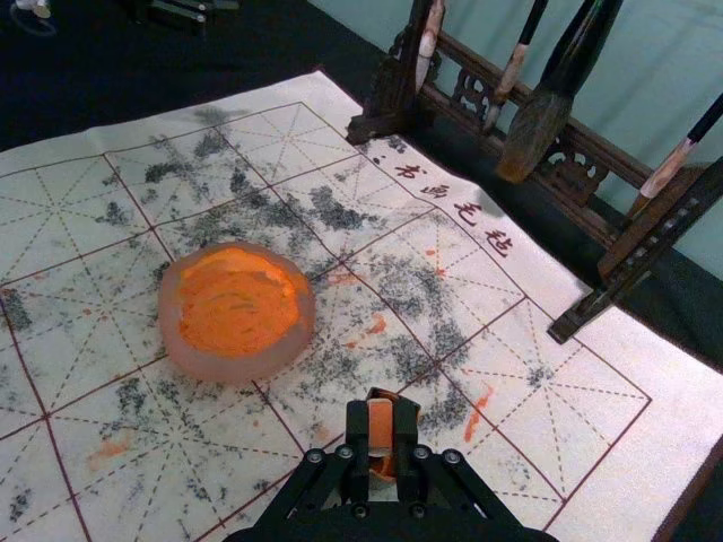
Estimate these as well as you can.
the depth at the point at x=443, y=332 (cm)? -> 29.4 cm
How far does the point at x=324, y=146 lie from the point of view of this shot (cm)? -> 41.2 cm
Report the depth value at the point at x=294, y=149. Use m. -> 0.403 m
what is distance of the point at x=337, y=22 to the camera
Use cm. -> 59.0 cm
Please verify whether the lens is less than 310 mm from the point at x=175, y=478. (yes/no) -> yes
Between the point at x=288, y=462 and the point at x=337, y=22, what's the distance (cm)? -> 56.2 cm
